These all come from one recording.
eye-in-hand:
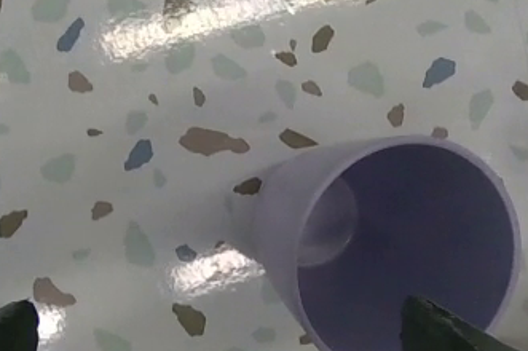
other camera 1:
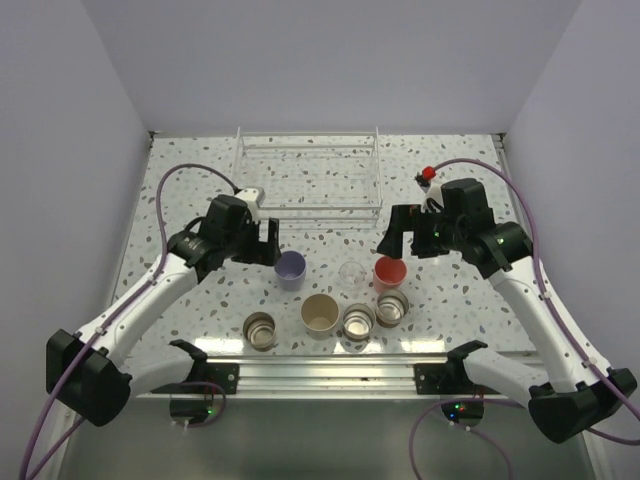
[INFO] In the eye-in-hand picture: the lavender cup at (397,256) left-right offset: Right 2.7 inches
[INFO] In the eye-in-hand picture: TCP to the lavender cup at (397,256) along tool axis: 2.9 inches
